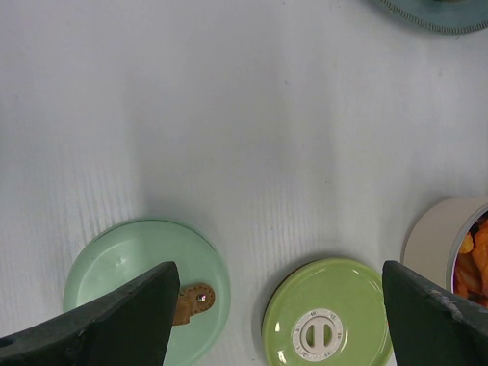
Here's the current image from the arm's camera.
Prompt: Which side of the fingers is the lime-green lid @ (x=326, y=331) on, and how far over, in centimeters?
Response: right: 3.6

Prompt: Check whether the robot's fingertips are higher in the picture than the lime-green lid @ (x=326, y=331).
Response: Yes

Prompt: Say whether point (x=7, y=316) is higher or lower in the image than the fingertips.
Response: Lower

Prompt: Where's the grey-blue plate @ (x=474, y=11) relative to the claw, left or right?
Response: right

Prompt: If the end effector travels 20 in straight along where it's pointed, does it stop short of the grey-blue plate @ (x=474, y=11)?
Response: No

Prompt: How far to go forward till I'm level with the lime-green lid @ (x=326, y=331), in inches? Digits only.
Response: 1.6

